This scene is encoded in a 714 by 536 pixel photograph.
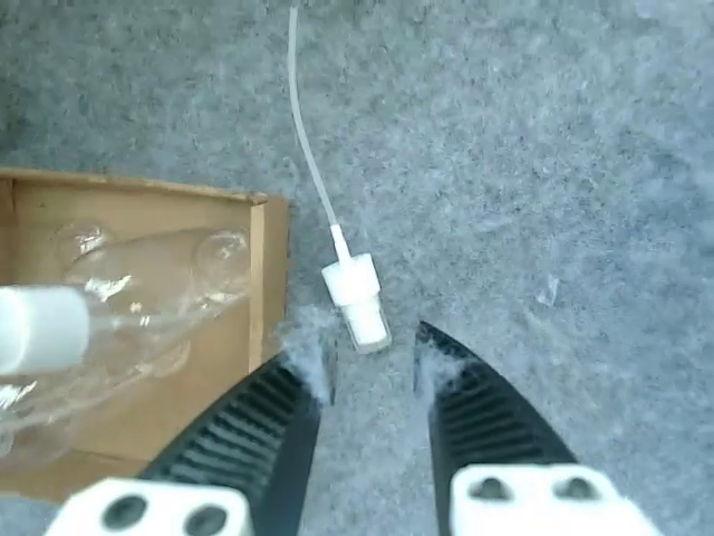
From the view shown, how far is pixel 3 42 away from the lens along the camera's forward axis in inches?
9.46

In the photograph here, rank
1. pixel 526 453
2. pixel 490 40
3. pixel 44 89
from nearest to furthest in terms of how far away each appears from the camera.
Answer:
pixel 526 453, pixel 490 40, pixel 44 89

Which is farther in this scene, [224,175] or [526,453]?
[224,175]

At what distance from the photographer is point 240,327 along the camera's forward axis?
0.251 meters

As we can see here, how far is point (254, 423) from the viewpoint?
3.85 inches

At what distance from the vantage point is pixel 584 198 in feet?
0.701

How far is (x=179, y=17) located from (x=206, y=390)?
0.178m

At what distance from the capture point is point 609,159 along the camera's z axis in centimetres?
20.9

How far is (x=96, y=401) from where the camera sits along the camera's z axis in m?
0.273

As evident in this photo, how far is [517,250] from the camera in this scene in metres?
0.223

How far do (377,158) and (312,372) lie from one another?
13.2cm

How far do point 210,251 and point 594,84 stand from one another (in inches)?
7.24

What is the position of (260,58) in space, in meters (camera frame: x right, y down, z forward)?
(-0.042, -0.091, 0.223)

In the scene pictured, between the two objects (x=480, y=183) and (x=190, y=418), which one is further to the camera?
(x=190, y=418)

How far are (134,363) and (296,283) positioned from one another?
0.100 m

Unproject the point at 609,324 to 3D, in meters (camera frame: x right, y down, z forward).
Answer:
(0.111, 0.026, 0.223)

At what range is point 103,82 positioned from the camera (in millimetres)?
237
